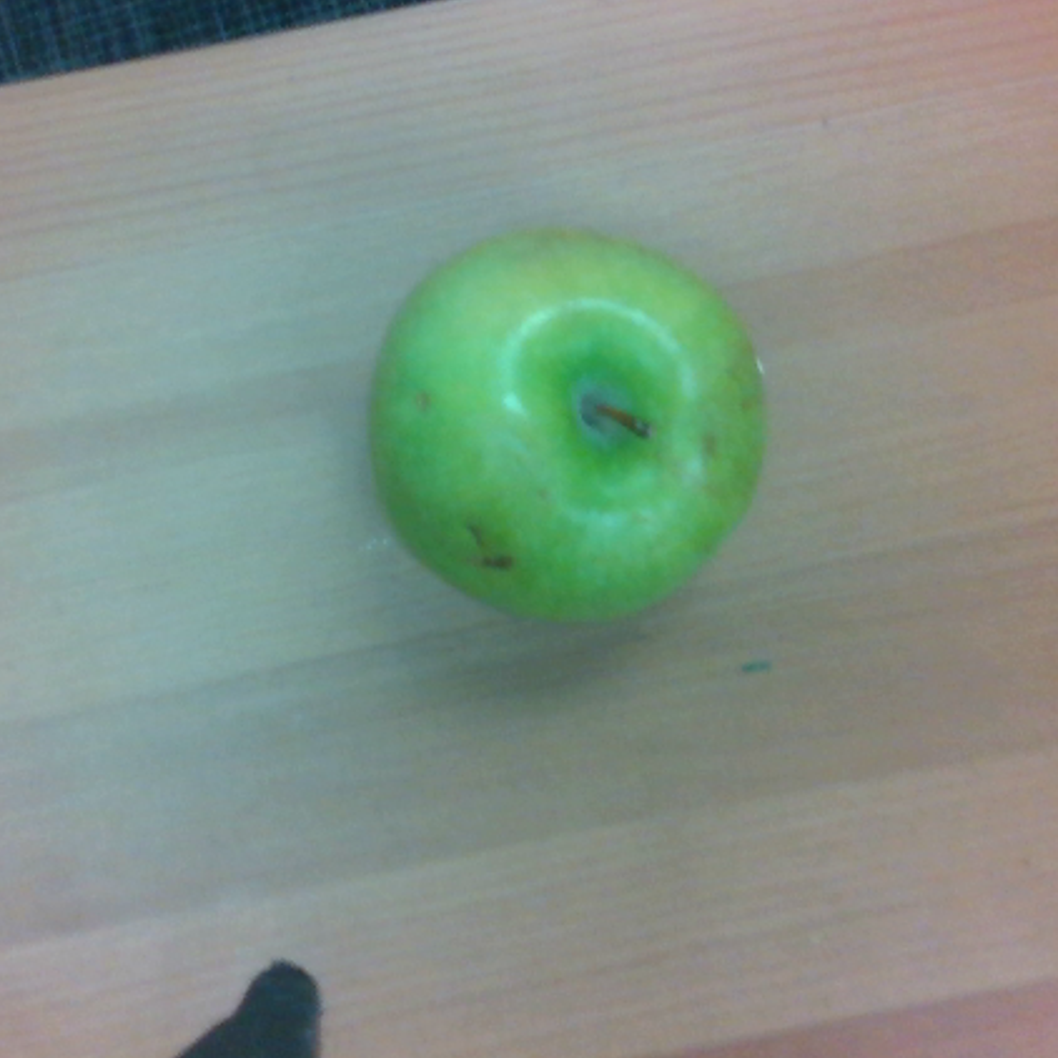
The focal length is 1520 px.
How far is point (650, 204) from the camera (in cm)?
31.1
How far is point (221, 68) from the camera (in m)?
0.313
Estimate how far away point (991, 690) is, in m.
0.304
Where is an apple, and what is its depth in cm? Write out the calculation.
Location: (567, 424)
Edges: (369, 424), (765, 424)
Size in pixels = 765 - 369 = 396 px
True size ≈ 7.0 cm
Distance = focal length × true size / size in pixels = 1520 × 7.0 / 396 = 26.9 cm
